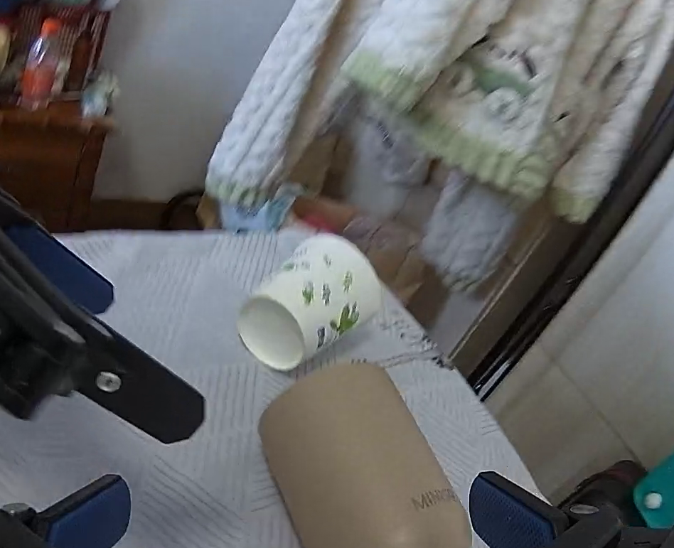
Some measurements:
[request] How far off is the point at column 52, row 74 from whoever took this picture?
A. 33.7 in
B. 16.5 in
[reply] A
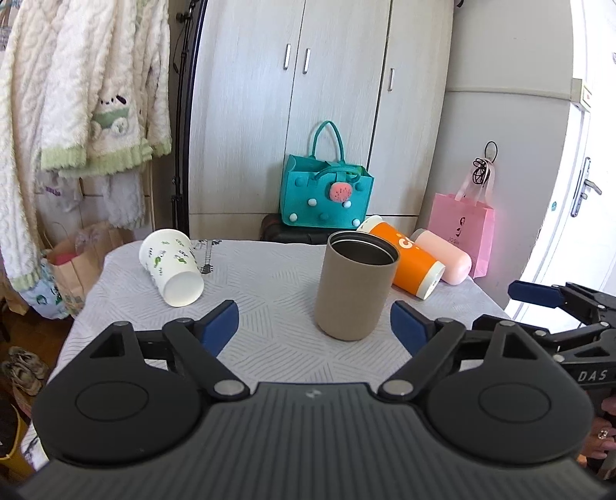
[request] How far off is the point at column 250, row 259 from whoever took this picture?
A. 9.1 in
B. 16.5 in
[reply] B
